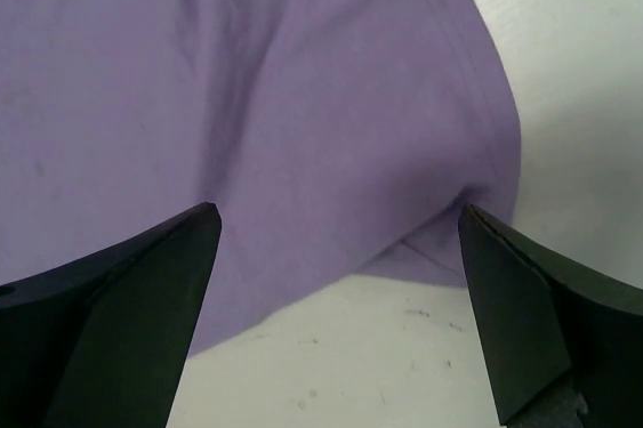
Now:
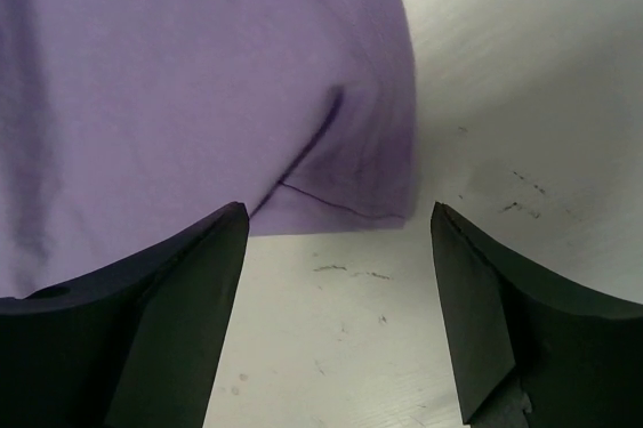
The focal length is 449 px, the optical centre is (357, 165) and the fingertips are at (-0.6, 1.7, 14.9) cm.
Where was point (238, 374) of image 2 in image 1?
[309, 391]
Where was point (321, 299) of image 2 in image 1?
[402, 337]
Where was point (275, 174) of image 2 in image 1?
[401, 234]
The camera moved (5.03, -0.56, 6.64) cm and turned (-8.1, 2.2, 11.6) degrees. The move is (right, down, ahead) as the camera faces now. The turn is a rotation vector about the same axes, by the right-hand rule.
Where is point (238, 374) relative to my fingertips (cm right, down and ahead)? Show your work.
Match in image 1: (309, 391)
Lens distortion: small
Corrected for the turn = (309, 391) rotated by (8.1, -2.2, -11.6) degrees = (333, 323)
Parallax in x = 333 − 238 = 95 px
Pixels from centre = 333 − 357 = -24 px
Depth = (focal length × move right − pixels from centre × move ahead) ÷ parallax = (449 × 5.03 − (-24) × 6.64) ÷ 95 = (2258.47 − (-159.36)) ÷ 95 = 2417.83 ÷ 95 = 25.5 cm
Right of the camera ≈ -6.9 cm
Down from the camera ≈ 12.0 cm
Offset = (right, down, depth) − fingertips = (-6.9, 12.0, 25.5) − (-0.6, 1.7, 14.9) = (-6.3, 10.3, 10.6) cm
Between the fingers? no
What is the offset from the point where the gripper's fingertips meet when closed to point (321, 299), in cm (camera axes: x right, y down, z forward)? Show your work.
Match in image 1: (402, 337)
Lens distortion: small
Corrected for the turn = (402, 337) rotated by (8.1, -2.2, -11.6) degrees = (409, 257)
Parallax in x = 409 − 321 = 88 px
Pixels from centre = 409 − 357 = 52 px
Depth = (focal length × move right − pixels from centre × move ahead) ÷ parallax = (449 × 5.03 − 52 × 6.64) ÷ 88 = (2258.47 − 345.28) ÷ 88 = 1913.19 ÷ 88 = 21.7 cm
Right of the camera = (x − centre x) × depth ÷ focal length = (321 − 357) × 21.7 ÷ 449 = -1.7 cm
Down from the camera = (y − centre y) × depth ÷ focal length = (299 − 165) × 21.7 ÷ 449 = 6.5 cm
Offset = (right, down, depth) − fingertips = (-1.7, 6.5, 21.7) − (-0.6, 1.7, 14.9) = (-1.1, 4.8, 6.8) cm
Between the fingers? no
